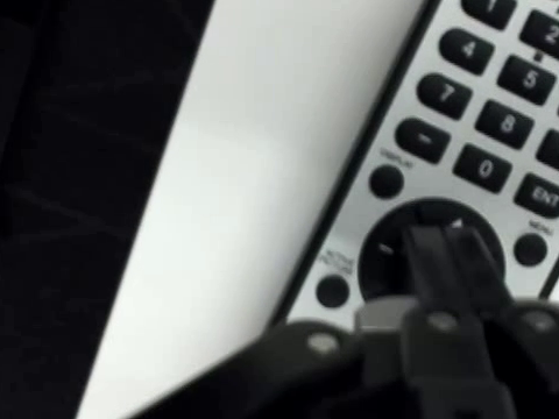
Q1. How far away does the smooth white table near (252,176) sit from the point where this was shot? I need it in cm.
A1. 19.8

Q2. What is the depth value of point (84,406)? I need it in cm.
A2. 20.5

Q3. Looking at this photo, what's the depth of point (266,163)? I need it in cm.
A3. 19.7

